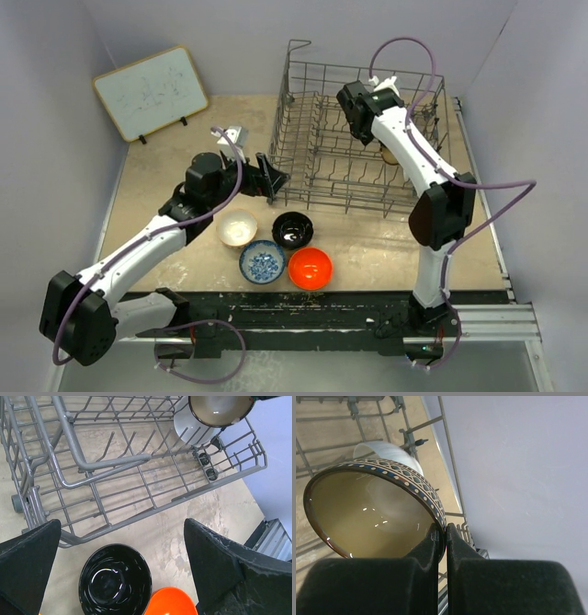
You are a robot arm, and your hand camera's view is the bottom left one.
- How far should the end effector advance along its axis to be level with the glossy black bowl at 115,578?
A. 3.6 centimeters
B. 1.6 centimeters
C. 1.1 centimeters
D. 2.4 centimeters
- A.
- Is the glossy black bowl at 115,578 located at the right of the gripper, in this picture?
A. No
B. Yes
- A.
